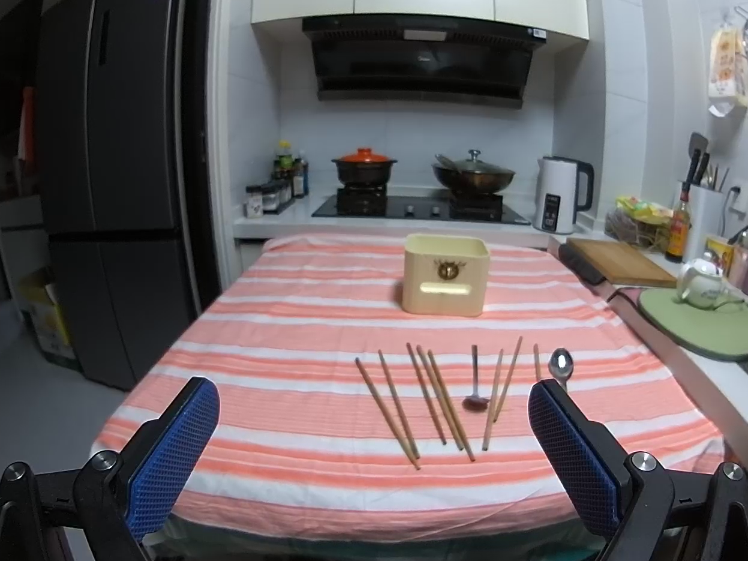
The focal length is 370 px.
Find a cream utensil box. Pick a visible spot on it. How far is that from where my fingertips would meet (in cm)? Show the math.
Where the fingertips would meet: at (370, 372), depth ≈ 13.1 cm
Cream utensil box: at (446, 270), depth ≈ 68.1 cm
Ahead = object depth - fingertip depth = 68.1 - 13.1 = 55.0 cm
Right of the fingertips ≈ 14.0 cm
Down from the fingertips ≈ -4.5 cm
Total distance = √(ahead² + right² + down²) = √(55.0² + 14.0² + (-4.5)²) = 56.9 cm
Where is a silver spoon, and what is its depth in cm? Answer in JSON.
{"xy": [559, 365], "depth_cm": 52.2}
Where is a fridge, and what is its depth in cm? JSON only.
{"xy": [110, 148], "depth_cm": 104.1}
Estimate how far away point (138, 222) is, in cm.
113.5
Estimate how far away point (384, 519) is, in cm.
30.9
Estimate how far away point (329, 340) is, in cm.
62.7
